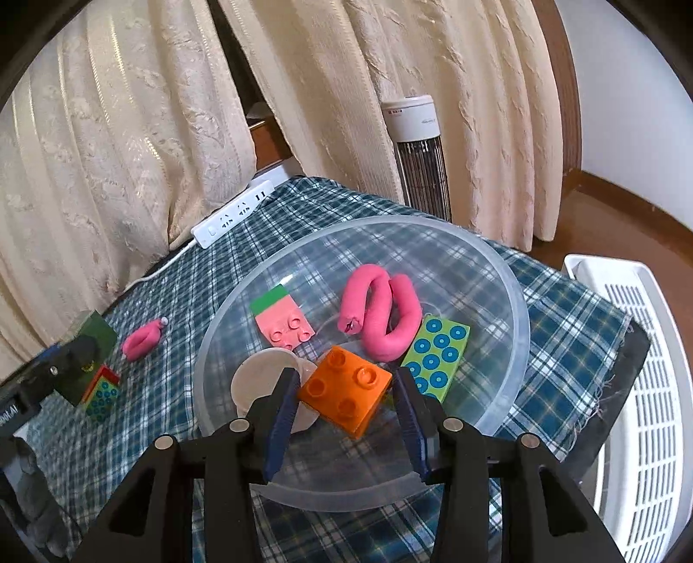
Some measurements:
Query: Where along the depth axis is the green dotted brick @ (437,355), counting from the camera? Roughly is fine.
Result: 14 cm.
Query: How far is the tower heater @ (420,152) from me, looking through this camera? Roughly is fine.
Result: 51 cm.
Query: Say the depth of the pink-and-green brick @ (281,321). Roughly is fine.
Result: 18 cm.
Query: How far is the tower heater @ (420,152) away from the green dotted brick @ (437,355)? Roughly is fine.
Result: 54 cm.
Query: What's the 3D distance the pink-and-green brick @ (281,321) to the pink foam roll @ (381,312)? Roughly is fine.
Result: 7 cm.
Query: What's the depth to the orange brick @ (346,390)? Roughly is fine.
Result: 11 cm.
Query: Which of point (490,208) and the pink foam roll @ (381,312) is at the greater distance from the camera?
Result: Point (490,208).
